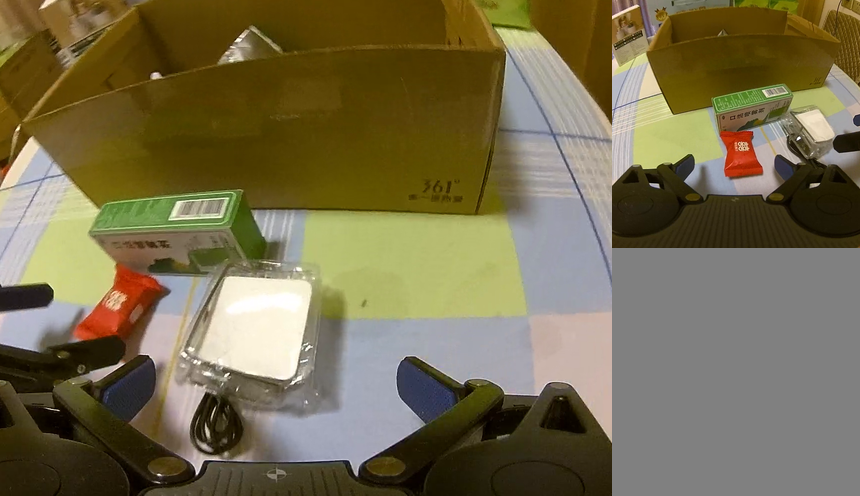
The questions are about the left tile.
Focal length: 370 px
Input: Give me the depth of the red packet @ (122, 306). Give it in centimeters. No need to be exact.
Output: 23 centimeters
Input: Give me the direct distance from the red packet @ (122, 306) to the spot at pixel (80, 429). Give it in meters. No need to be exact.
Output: 0.18 meters
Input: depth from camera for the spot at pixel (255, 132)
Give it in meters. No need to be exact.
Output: 0.21 meters
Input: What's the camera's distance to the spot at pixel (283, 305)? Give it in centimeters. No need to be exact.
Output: 19 centimeters
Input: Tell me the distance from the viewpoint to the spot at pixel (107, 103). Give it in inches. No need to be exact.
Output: 8 inches
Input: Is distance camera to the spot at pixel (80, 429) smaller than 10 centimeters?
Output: yes
